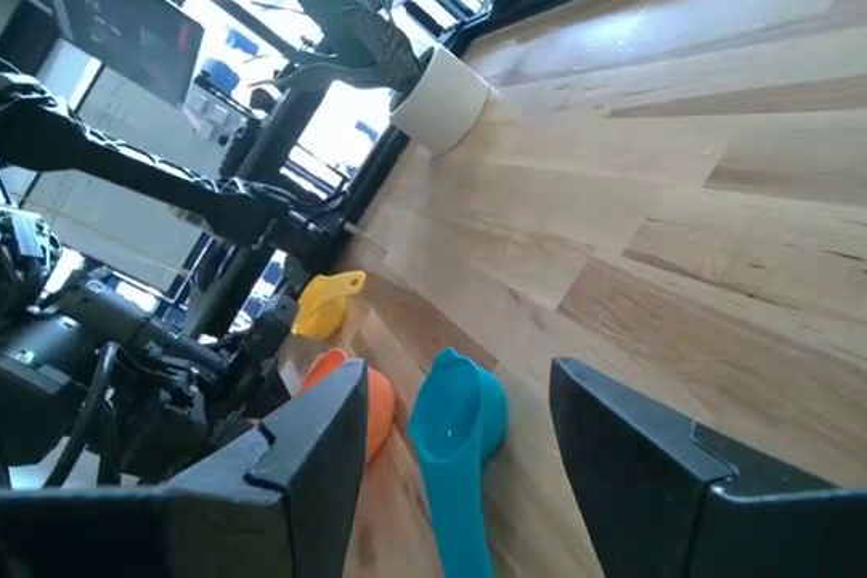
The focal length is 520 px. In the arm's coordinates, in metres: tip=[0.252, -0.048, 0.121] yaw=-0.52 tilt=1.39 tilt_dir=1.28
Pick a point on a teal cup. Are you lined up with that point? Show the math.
Teal cup: at (453, 421)
Spot straight below the gripper: (791, 566)
Offset right in the image ≈ -0.118 m
Offset up in the image ≈ 0.117 m
Image right, in the arm's axes = (cos(yaw), sin(yaw)) = (cos(-0.52), sin(-0.52)) = (0.868, -0.497)
Image up, in the arm's axes = (-sin(yaw), cos(yaw)) = (0.497, 0.868)
Move = offset right × image right + offset up × image up = -0.118 × (0.868, -0.497) + 0.117 × (0.497, 0.868) = (-0.044, 0.160) m
Target = tip + move = (0.252, -0.048) + (-0.044, 0.160) = (0.208, 0.112) m
Length of the move = √((-0.044)² + 0.160²) = 0.166 m
Lined up (within 0.02 m)? 0.166 ≥ 0.02, so no
